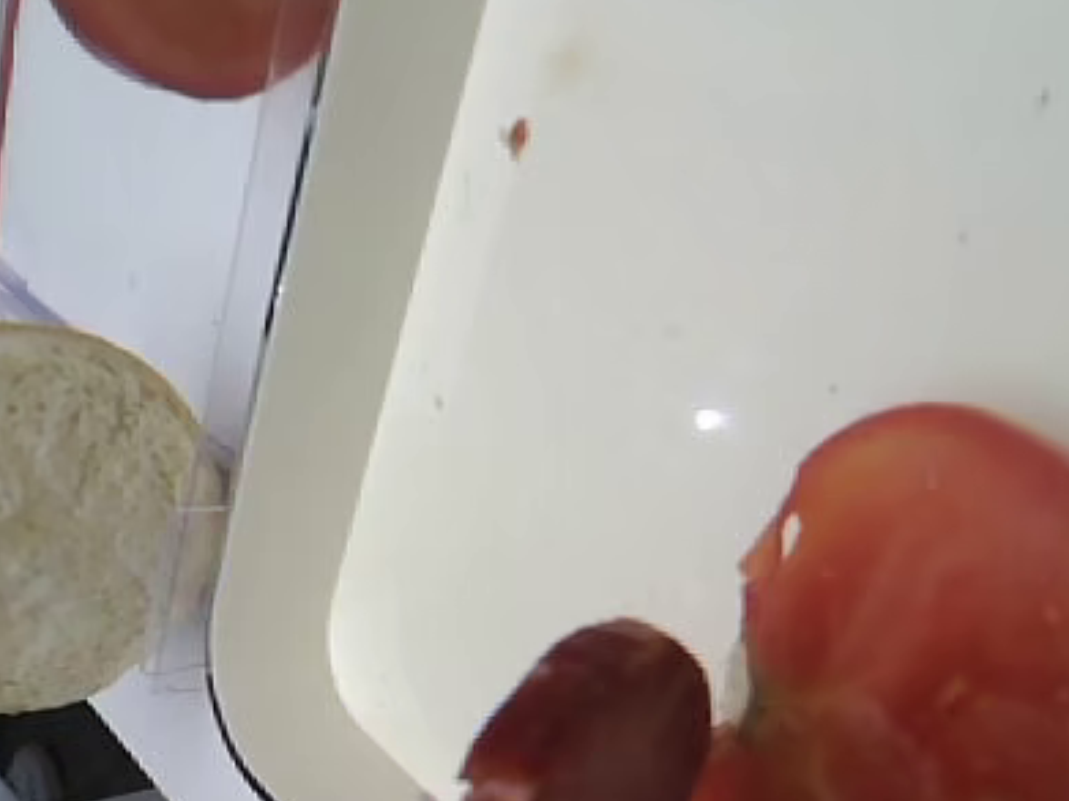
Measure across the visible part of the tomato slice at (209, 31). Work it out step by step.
Real span: about 4.3 cm
Endpoints: (75, 31), (329, 31)
Span in pixels = 329 - 75 = 254 px
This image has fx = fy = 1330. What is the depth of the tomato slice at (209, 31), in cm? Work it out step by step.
Depth = focal length * real span / span in pixels = 1330 * 4.3 / 254 = 22.5 cm
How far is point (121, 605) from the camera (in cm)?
29.6
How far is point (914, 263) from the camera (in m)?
0.175
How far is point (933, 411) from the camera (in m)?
0.155
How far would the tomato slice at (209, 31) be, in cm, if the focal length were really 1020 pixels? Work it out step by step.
Depth = focal length * real span / span in pixels = 1020 * 4.3 / 254 = 17.3 cm
